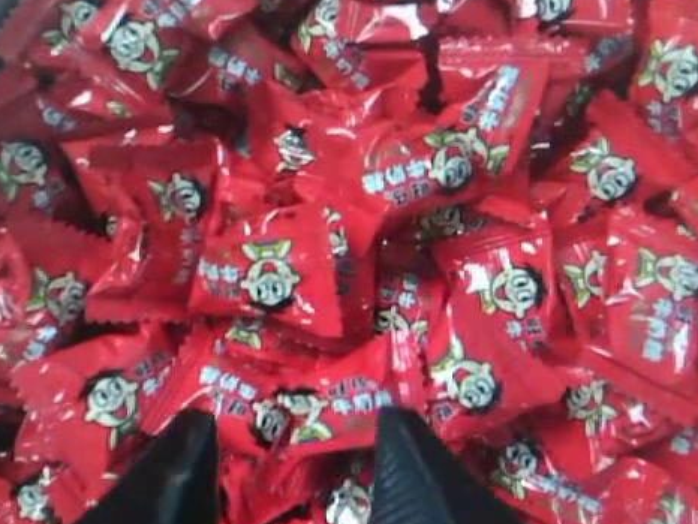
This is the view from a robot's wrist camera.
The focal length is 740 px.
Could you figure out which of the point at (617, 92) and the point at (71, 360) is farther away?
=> point at (617, 92)
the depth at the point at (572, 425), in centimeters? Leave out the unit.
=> 18.3
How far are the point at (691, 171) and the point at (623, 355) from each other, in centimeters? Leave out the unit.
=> 4.7
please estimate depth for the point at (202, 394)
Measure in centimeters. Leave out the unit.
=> 16.8
